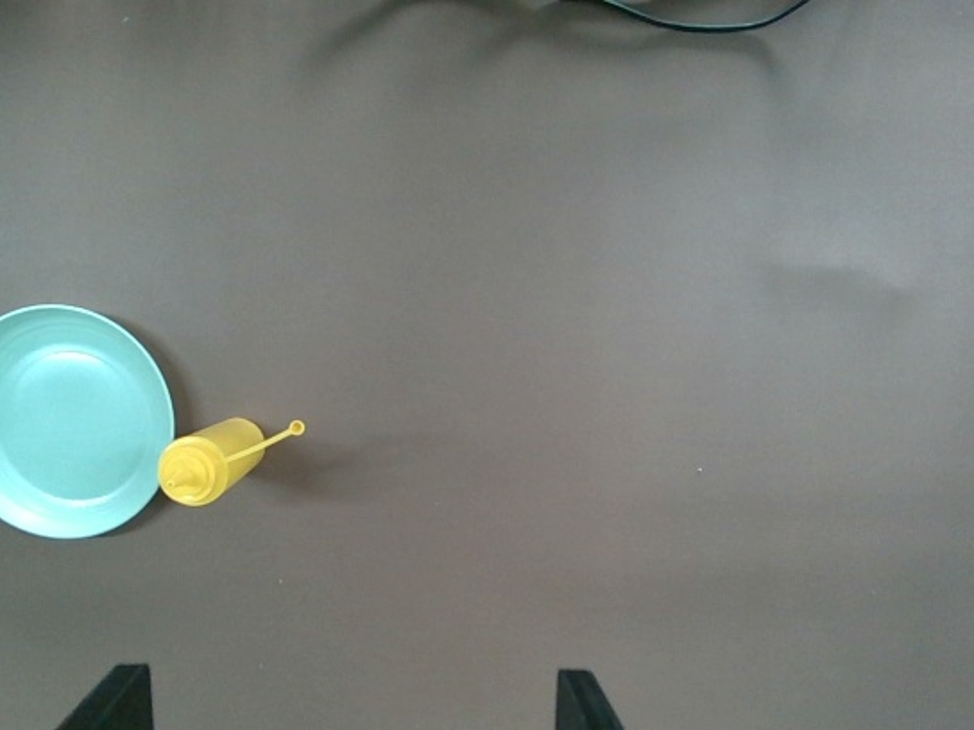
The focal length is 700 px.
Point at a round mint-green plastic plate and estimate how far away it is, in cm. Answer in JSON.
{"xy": [56, 401], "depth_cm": 59.9}
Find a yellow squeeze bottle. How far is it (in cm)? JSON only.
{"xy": [205, 464], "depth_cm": 45.4}
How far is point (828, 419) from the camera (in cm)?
59.0
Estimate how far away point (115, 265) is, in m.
0.588
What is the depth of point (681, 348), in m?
0.586
